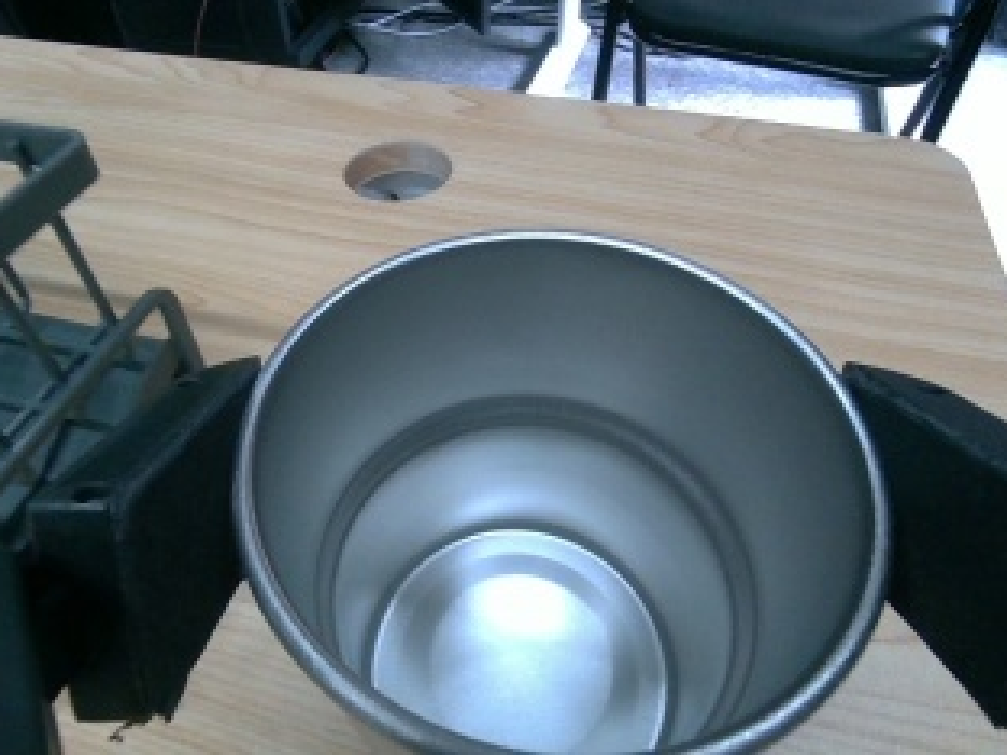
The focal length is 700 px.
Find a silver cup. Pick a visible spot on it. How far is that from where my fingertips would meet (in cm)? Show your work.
Where the fingertips would meet: pixel (528, 408), depth: about 11.2 cm
Silver cup: pixel (563, 511), depth: about 12.9 cm
Ahead = object depth - fingertip depth = 12.9 - 11.2 = 1.7 cm
Right of the fingertips: about 0.8 cm
Down from the fingertips: about 2.0 cm
Distance = sqrt(ahead^2 + right^2 + down^2) = sqrt(1.7^2 + 0.8^2 + 2.0^2) = 2.7 cm
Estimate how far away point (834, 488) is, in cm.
8.7
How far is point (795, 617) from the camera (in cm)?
8.8
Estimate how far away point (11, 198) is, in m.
0.134
